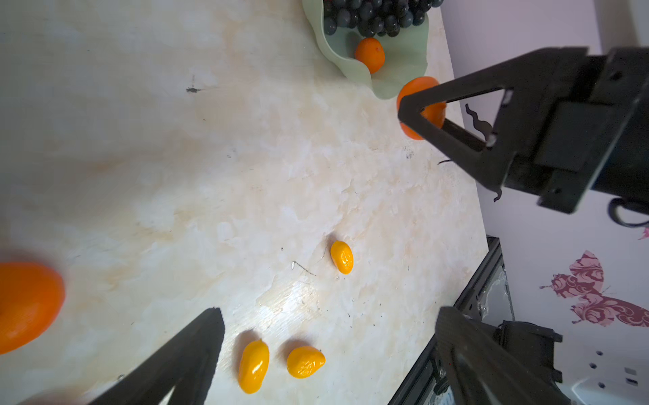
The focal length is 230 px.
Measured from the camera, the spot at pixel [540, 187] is 12 cm away.
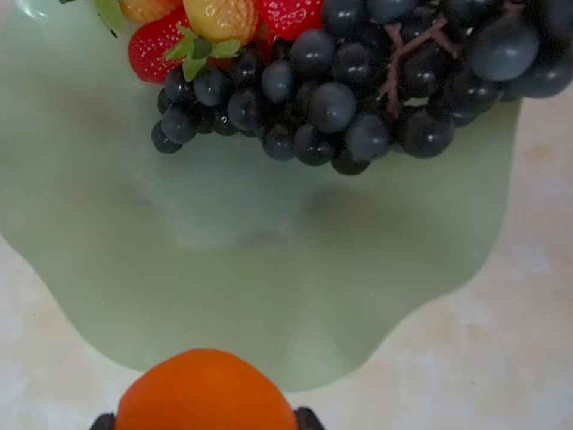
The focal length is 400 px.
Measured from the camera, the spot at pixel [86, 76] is 20 cm away.
